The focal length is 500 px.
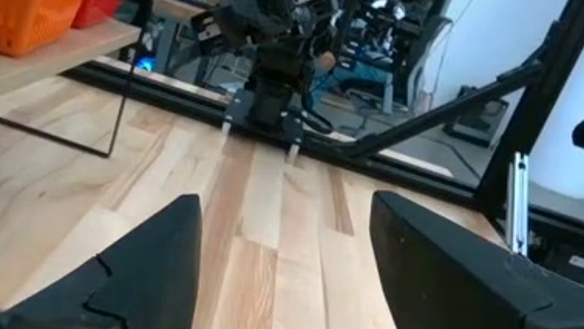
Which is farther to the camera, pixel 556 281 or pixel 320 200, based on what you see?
pixel 320 200

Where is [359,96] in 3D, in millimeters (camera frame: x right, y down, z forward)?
(385, -404, 2980)

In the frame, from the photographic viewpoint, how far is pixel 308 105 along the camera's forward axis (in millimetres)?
768

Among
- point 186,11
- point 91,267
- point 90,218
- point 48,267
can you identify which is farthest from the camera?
point 186,11

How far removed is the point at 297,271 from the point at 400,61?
2.402 meters

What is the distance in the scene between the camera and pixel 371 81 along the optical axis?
9.140 ft

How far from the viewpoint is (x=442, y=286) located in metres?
0.079

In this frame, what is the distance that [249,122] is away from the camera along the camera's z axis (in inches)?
29.64

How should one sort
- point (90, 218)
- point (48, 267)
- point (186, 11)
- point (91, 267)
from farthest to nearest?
point (186, 11), point (90, 218), point (48, 267), point (91, 267)

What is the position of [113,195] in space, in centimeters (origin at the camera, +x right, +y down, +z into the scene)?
(-17.2, 3.0, 47.0)

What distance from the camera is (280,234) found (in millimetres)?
521

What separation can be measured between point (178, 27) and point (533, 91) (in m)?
1.660

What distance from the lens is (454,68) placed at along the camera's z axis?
171.41 inches

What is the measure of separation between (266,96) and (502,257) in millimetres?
678

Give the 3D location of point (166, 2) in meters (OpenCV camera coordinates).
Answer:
(-0.511, -0.657, 1.947)

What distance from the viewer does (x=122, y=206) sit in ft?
1.507

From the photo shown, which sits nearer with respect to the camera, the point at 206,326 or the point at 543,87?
the point at 206,326

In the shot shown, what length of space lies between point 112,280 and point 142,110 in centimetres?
68.2

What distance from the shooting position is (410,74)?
274.6 cm

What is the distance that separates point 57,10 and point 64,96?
1.195 feet

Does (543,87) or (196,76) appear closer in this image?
(543,87)

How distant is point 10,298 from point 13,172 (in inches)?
6.74

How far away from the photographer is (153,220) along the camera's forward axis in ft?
0.294
